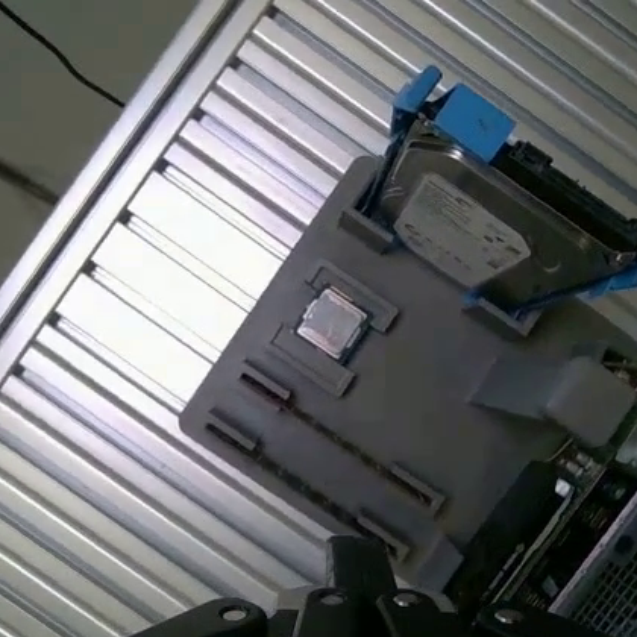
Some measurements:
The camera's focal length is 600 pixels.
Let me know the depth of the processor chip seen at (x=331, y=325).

14.0 inches.

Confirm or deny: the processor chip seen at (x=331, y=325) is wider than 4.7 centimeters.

No.

